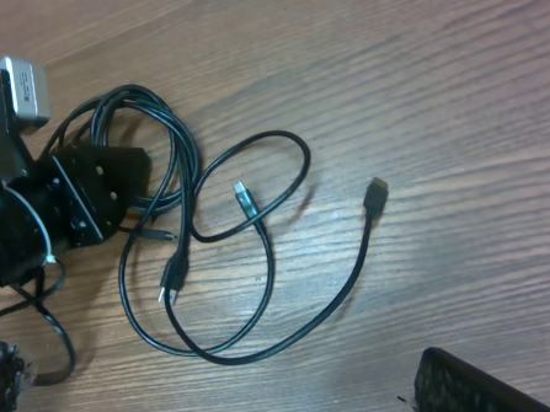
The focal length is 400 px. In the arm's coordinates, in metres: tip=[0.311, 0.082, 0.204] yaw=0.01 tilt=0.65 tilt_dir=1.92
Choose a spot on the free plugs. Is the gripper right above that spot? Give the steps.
Free plugs: pixel (377, 188)
Going straight down, the gripper lands at: (293, 315)
Error right in the image: about 0.064 m
Error up in the image: about 0.093 m
Image right, in the arm's axes = (cos(yaw), sin(yaw)) = (cos(0.01), sin(0.01)) = (1.000, 0.010)
Image up, in the arm's axes = (-sin(yaw), cos(yaw)) = (-0.010, 1.000)
Move = error right * image right + error up * image up = 0.064 * (1.000, 0.010) + 0.093 * (-0.010, 1.000) = (0.063, 0.094) m
Target = tip + move = (0.311, 0.082) + (0.063, 0.094) = (0.374, 0.176) m
Length of the move = sqrt(0.063^2 + 0.094^2) = 0.113 m
Lined up (within 0.02 m)? 0.113 >= 0.02, so no
